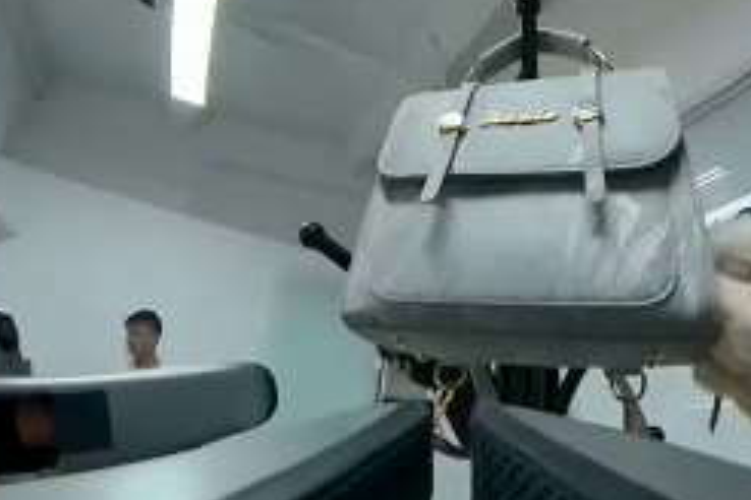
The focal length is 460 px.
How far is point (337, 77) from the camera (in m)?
3.018
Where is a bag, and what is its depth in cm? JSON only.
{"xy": [529, 239], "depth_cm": 23.3}
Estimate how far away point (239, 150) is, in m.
3.421
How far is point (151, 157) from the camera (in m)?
3.093
